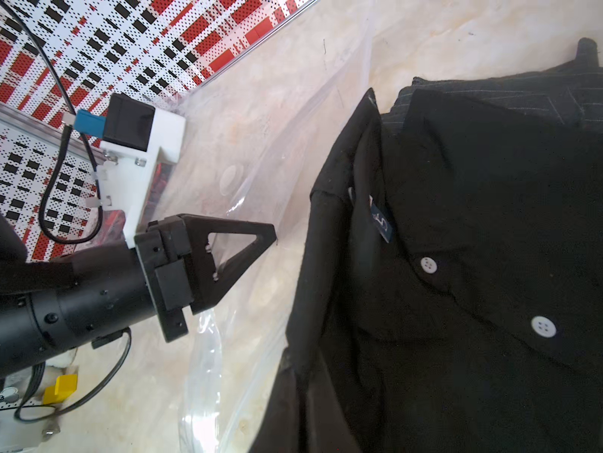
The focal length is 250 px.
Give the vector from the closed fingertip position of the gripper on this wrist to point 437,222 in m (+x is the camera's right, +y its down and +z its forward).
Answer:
(0.103, -0.052, 0.097)

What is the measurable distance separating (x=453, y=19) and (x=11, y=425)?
0.88 metres

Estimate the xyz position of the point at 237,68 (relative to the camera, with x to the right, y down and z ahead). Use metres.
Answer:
(-0.135, -0.311, 0.529)

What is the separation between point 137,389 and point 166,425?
0.09 metres

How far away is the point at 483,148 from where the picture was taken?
198 mm

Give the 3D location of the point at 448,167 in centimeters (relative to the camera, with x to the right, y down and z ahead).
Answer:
(12.3, -4.6, 21.2)

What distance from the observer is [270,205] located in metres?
0.36

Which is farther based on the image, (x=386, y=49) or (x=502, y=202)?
(x=386, y=49)

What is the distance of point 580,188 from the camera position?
173mm

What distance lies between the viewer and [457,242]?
0.621 ft

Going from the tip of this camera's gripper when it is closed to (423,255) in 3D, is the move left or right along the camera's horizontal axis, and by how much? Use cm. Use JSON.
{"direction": "right", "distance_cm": 8.8}

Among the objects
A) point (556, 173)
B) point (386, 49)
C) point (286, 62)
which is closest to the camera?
point (556, 173)

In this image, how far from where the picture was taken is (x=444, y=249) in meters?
0.19

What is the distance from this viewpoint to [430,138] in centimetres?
22.5

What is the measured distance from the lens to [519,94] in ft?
0.67

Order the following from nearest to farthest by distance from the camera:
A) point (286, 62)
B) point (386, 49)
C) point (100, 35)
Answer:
point (386, 49), point (286, 62), point (100, 35)

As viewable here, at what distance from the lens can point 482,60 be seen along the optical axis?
0.27 m

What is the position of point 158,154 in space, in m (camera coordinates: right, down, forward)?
(-0.095, -0.044, 0.166)

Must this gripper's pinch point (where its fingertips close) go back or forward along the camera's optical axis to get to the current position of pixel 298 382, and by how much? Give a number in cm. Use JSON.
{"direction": "back", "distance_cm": 2.2}

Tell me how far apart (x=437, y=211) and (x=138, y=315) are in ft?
0.74

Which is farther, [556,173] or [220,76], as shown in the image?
[220,76]

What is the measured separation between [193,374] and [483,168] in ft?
1.27

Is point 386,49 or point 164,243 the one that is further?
point 386,49

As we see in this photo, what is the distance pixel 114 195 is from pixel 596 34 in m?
0.41

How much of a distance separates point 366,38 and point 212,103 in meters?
0.33

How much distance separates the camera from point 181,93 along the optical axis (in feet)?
2.15

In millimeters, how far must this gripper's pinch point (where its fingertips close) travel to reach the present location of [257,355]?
225
